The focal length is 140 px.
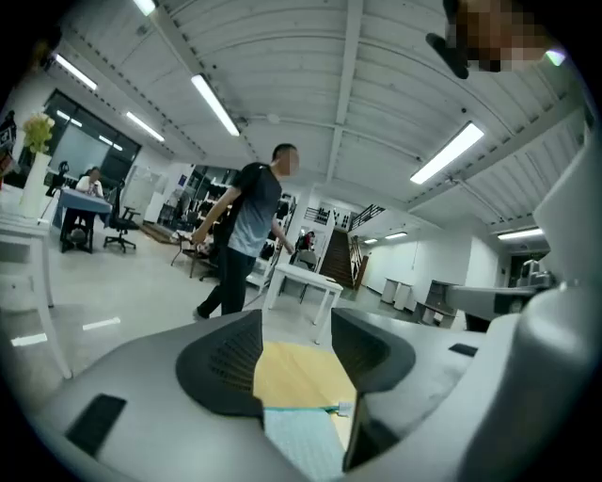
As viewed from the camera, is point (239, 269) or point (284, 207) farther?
point (284, 207)

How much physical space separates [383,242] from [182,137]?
24.025 ft

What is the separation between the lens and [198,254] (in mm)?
2159

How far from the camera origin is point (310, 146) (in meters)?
2.31

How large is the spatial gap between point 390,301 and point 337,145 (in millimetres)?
4464

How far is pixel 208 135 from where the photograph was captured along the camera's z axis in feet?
8.05

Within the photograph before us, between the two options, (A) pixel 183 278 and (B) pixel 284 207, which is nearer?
(A) pixel 183 278

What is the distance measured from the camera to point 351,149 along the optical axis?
2.06 metres

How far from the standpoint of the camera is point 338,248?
15.846 feet

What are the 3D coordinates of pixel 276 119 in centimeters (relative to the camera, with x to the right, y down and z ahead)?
(-31.3, -164.6, 155.1)

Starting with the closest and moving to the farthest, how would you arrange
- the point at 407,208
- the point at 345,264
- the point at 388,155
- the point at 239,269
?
the point at 239,269 < the point at 388,155 < the point at 407,208 < the point at 345,264

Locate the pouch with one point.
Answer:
(303, 442)

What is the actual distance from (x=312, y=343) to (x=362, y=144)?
113.35 inches

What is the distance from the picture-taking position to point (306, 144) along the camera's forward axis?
90.63 inches

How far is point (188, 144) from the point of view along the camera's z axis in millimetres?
2695

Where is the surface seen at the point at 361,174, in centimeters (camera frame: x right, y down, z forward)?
(128.0, -137.5, 263.2)

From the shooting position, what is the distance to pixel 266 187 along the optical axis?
914mm

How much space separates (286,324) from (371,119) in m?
2.92
